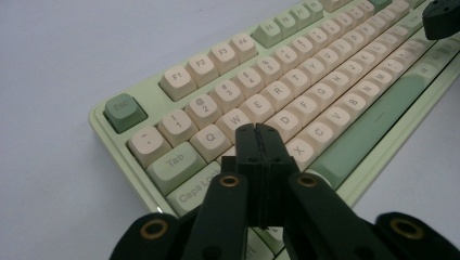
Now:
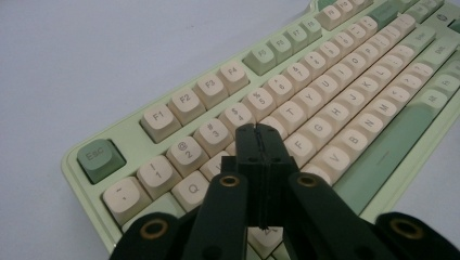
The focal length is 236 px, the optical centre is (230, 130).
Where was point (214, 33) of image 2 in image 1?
[221, 16]
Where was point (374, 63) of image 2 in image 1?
[372, 40]
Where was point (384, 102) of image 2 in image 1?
[380, 72]
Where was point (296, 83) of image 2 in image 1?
[301, 54]
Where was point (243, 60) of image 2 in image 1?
[251, 35]
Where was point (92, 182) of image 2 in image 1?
[118, 132]
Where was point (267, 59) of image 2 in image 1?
[274, 32]
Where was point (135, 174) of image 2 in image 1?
[156, 126]
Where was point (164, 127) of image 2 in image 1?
[183, 86]
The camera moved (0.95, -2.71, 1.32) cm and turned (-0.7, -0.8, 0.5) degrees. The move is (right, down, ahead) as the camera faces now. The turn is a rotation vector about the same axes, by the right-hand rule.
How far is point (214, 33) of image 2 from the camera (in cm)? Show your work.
Match in image 1: (221, 16)
Lens distortion: small
With the camera's turn undone = (221, 16) rotated by (0.7, 0.8, -0.5) degrees = (223, 13)
Parallax in y = 13 - 33 = -20 px
Pixels from centre = 13 - 130 = -117 px
Depth = (focal length * move down - pixels from centre * move ahead) / parallax = (236 * (-2.71) - (-117) * 1.32) / (-20) = (-639.56 - (-154.44)) / (-20) = -485.12 / (-20) = 24.3 cm
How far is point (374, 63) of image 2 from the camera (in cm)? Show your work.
Match in image 1: (372, 40)
Lens distortion: small
With the camera's turn undone = (372, 40) rotated by (0.7, 0.8, -0.5) degrees = (376, 35)
Parallax in y = 35 - 63 = -28 px
Pixels from centre = 35 - 130 = -95 px
Depth = (focal length * move down - pixels from centre * move ahead) / parallax = (236 * (-2.71) - (-95) * 1.32) / (-28) = (-639.56 - (-125.4)) / (-28) = -514.16 / (-28) = 18.4 cm
